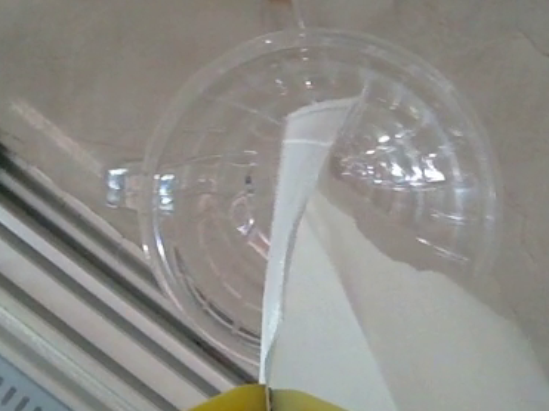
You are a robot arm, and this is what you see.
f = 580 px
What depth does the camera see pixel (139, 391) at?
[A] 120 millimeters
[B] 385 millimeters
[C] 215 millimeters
[B]
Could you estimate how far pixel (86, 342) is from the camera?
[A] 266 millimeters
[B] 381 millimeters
[B]
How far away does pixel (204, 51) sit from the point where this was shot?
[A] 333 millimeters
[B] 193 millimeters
[A]
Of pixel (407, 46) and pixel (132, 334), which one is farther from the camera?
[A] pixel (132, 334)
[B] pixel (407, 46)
[A]
